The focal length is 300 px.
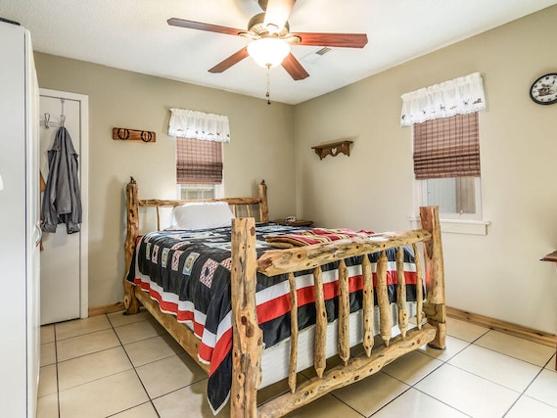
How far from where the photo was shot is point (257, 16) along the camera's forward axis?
1984mm

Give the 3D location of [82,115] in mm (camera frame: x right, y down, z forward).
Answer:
(-1974, -949, 3062)

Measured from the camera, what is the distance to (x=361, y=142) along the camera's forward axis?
3759 mm

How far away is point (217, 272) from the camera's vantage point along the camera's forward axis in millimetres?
1691

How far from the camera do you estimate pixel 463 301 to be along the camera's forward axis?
9.60 feet

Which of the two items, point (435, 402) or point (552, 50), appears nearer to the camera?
point (435, 402)

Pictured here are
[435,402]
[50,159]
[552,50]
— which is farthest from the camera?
[50,159]

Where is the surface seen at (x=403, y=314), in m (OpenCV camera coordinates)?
(0.85, 0.72, 2.06)

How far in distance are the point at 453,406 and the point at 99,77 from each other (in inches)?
161

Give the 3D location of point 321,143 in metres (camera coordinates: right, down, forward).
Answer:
(0.61, -0.93, 4.30)

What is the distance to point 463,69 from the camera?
2.84 m

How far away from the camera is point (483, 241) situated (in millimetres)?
2778

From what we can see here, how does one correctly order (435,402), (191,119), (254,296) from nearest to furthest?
(254,296)
(435,402)
(191,119)

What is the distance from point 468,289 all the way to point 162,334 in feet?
9.44

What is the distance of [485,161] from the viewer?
2.73 meters

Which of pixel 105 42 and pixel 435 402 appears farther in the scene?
pixel 105 42

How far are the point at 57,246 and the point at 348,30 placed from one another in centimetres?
336

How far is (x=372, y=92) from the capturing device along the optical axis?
362 cm

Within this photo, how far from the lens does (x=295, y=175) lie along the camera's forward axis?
4739mm

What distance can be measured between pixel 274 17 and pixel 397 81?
2.03 m

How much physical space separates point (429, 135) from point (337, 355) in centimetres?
233

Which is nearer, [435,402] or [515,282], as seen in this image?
[435,402]

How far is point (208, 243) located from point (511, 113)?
274cm
